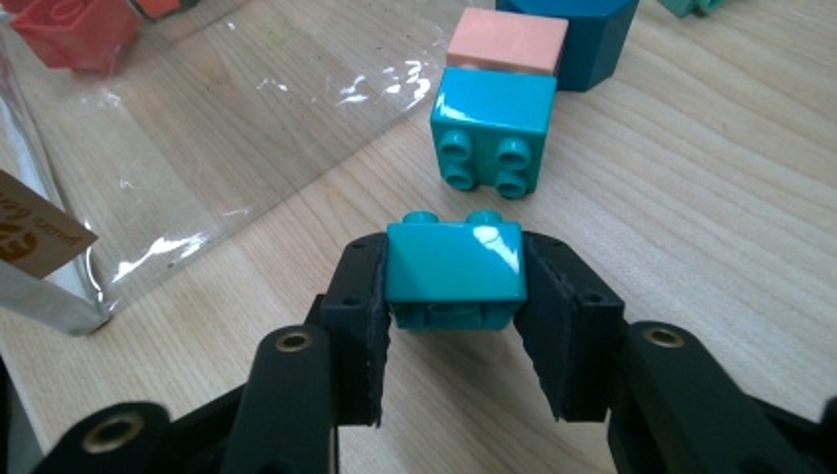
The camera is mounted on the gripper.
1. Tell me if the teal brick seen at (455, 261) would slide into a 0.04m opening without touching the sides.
Yes.
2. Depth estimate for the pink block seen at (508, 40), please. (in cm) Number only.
12
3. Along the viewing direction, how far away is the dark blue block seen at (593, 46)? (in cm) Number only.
13
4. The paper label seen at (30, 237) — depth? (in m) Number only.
0.11
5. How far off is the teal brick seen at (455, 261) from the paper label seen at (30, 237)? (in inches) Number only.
5
